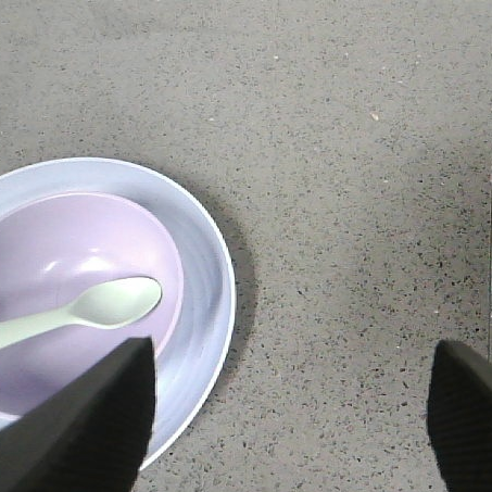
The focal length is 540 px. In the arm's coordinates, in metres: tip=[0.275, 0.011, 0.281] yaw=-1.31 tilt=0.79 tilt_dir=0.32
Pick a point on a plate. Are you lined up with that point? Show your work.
Plate: pixel (204, 272)
Where the gripper would land if lowered vertically: (311, 445)
Gap right in the image ≈ -0.068 m
Gap up in the image ≈ 0.103 m
Image right, in the arm's axes = (cos(yaw), sin(yaw)) = (cos(-1.31), sin(-1.31)) = (0.258, -0.966)
Image up, in the arm's axes = (-sin(yaw), cos(yaw)) = (0.966, 0.258)
Move = gap right · image right + gap up · image up = -0.068 · (0.258, -0.966) + 0.103 · (0.966, 0.258) = (0.082, 0.092) m
Target = tip + move = (0.275, 0.011) + (0.082, 0.092) = (0.357, 0.103) m
Length of the move = √(0.082² + 0.092²) = 0.123 m
Lined up (within 0.02 m)? 0.123 ≥ 0.02, so no
